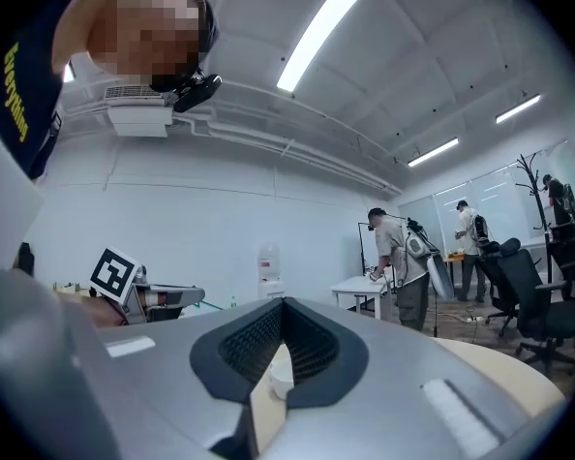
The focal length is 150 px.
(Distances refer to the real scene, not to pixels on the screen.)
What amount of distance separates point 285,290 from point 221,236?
1.069 m

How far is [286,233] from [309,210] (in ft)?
2.115

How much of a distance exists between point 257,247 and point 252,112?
196.6cm

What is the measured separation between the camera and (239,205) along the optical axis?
2007 millimetres

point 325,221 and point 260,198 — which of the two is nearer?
point 260,198

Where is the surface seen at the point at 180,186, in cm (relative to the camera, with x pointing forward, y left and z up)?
(168.5, 145.2, 58.5)

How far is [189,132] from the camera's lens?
1.794 metres

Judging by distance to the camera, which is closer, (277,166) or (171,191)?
(171,191)

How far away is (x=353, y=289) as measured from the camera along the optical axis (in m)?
1.492

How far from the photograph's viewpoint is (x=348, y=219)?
297.5 centimetres

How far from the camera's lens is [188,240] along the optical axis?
63.95 inches

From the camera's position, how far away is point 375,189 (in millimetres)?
3810

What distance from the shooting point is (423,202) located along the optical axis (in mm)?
3125

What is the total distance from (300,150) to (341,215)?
1.507 m

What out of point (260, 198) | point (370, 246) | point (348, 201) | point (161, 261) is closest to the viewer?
point (161, 261)

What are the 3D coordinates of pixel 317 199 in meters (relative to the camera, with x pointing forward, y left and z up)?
(2.686, -0.555, 0.582)

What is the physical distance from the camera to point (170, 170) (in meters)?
1.646

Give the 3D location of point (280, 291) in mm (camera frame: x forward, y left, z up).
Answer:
(1735, 90, -767)

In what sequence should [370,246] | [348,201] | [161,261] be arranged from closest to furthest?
[161,261], [370,246], [348,201]

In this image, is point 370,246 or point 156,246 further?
point 370,246

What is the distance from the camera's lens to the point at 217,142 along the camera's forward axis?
2040 millimetres

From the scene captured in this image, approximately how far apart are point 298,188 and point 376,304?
82.44 inches

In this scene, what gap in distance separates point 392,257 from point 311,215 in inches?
59.72
